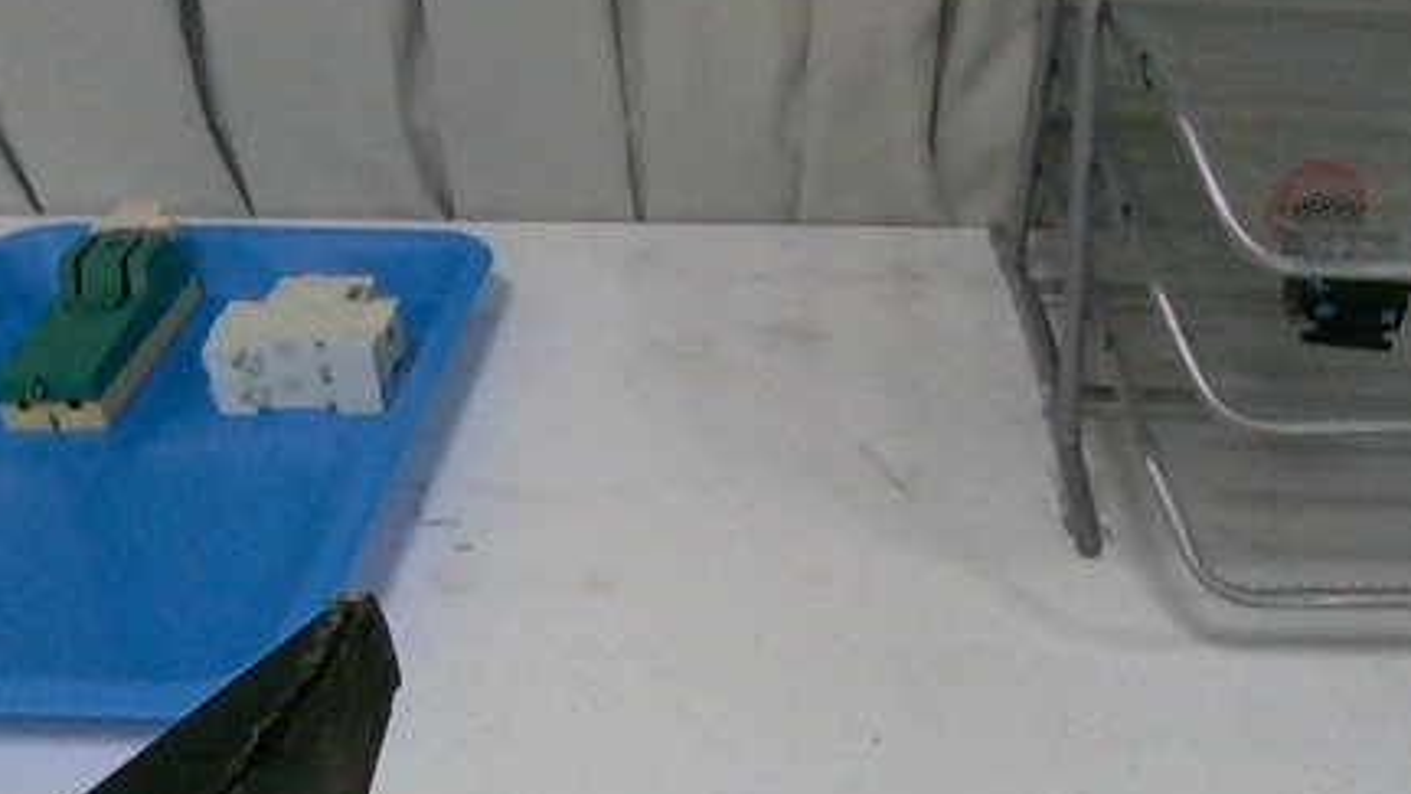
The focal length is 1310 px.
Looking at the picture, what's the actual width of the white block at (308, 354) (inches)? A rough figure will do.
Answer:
3 in or so.
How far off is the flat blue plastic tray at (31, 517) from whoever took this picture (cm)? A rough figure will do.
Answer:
Roughly 52 cm.
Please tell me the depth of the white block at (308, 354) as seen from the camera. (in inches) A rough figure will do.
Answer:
It's about 22 in away.
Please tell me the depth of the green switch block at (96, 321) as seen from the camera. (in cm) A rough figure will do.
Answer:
59 cm or so.
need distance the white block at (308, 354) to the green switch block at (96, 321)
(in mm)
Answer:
Roughly 110 mm in a straight line.
